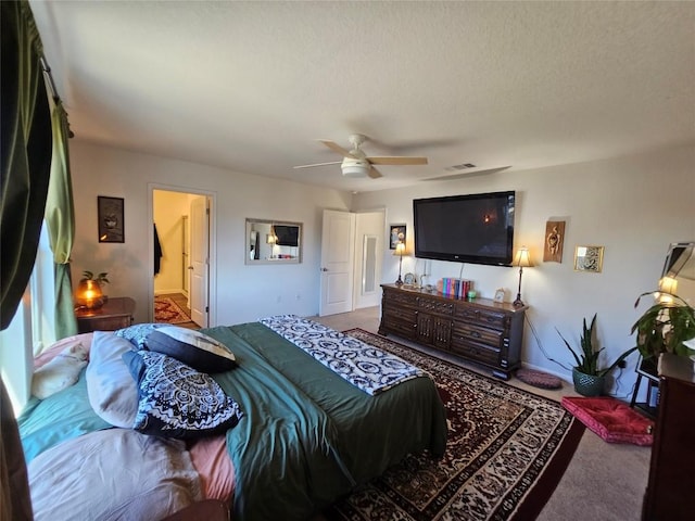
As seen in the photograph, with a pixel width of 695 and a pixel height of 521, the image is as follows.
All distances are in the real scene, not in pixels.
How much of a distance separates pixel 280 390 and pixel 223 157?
301 centimetres

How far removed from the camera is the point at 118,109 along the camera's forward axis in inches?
91.2

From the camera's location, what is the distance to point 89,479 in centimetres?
99

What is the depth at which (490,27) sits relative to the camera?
4.30 ft

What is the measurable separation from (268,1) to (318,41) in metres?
0.30

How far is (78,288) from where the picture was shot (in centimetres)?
300

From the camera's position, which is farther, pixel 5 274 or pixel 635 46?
pixel 635 46

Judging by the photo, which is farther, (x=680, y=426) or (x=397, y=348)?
(x=397, y=348)

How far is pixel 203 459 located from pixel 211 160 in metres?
3.51

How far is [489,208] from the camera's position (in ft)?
12.2

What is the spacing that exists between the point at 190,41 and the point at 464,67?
1.42 metres

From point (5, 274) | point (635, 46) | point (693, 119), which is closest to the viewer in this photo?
point (5, 274)

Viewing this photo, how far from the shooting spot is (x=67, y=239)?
2.35 metres

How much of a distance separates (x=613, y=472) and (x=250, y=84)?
3465 mm

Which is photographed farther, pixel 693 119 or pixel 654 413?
pixel 654 413

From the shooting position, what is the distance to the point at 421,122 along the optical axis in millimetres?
2322

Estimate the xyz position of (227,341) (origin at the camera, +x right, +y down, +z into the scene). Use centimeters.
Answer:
(-98, 66, 243)

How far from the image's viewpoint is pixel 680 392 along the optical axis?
1449 millimetres

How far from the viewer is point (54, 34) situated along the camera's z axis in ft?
4.84

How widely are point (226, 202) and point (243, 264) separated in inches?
37.9

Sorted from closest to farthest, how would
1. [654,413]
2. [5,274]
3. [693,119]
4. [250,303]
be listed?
1. [5,274]
2. [693,119]
3. [654,413]
4. [250,303]

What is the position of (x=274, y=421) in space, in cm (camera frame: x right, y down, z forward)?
(-36, 78, 144)

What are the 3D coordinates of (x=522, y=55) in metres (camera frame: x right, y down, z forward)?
(0.87, -1.02, 1.48)
